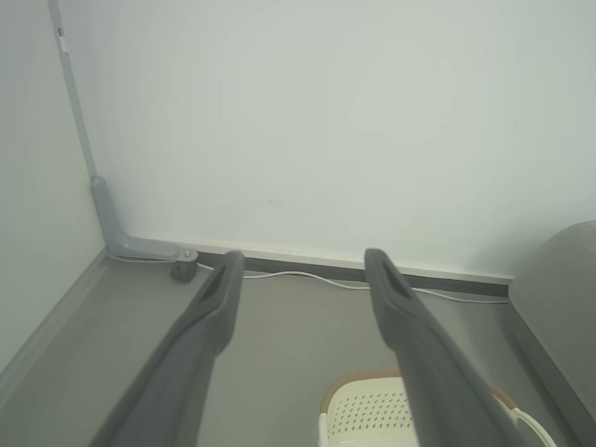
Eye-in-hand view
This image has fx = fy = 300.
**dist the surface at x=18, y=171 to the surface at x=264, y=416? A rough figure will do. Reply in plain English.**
Straight-line distance, the surface at x=18, y=171 to the surface at x=264, y=416: 55 cm.

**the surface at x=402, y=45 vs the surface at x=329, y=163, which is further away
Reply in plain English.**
Ranking the surface at x=402, y=45 and the surface at x=329, y=163 by depth, the farther comes out as the surface at x=329, y=163.

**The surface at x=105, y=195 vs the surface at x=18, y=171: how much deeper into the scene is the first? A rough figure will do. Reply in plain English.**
The surface at x=105, y=195 is more remote from the camera than the surface at x=18, y=171 by 20 cm.

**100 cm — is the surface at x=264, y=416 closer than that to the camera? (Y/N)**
Y

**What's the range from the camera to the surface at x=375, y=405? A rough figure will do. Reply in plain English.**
The distance from the camera to the surface at x=375, y=405 is 45 cm.

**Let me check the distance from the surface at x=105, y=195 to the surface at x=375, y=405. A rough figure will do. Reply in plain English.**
The real-world distance between the surface at x=105, y=195 and the surface at x=375, y=405 is approximately 67 cm.

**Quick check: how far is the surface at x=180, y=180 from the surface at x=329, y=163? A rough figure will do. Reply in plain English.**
The 3D distance between the surface at x=180, y=180 and the surface at x=329, y=163 comes to 33 cm.

